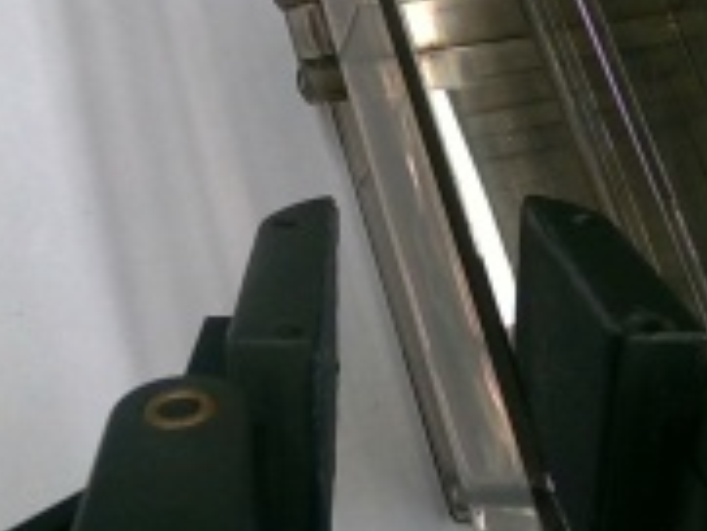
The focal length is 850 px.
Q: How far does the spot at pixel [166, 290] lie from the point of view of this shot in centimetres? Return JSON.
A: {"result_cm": 19.7}
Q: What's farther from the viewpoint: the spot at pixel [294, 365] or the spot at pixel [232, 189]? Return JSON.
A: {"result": "spot at pixel [232, 189]"}
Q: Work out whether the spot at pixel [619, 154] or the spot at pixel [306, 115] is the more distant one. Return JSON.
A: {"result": "spot at pixel [306, 115]"}
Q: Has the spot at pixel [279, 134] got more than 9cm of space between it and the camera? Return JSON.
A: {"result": true}
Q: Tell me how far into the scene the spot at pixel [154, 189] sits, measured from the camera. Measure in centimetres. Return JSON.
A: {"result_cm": 20.3}
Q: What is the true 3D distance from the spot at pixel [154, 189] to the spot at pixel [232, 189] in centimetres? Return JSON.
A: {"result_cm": 1.9}
